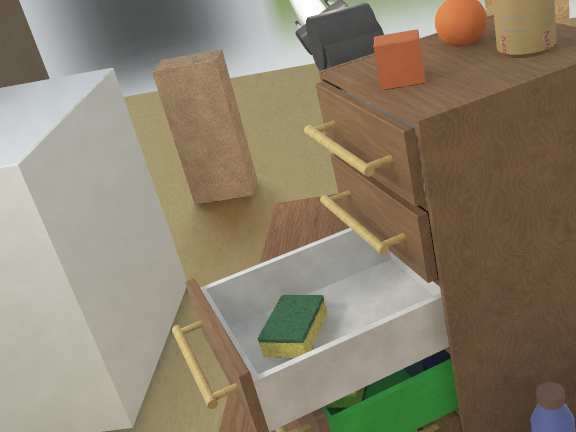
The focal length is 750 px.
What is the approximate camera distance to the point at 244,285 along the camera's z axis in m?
0.938

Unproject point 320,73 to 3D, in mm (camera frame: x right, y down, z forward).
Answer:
(39, -169, 888)

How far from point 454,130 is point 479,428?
38.0 cm

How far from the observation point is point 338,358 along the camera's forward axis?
30.37 inches

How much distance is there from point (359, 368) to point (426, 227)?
6.60 inches

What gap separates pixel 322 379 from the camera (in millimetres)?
774

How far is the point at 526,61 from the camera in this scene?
0.769m

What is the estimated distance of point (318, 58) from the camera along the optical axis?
1.424 m

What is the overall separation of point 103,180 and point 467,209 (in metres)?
1.892

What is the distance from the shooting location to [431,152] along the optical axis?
70.5 centimetres

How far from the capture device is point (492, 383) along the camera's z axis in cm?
85.3

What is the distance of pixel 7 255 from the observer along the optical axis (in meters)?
2.120

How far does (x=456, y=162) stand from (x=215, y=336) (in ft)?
1.027

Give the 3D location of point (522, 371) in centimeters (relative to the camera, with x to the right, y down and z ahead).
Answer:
(27.7, 18.4, 86.4)

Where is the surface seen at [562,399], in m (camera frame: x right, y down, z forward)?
(0.297, 0.199, 0.787)

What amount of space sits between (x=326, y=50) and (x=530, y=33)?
0.644 m

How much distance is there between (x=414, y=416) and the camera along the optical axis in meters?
0.843
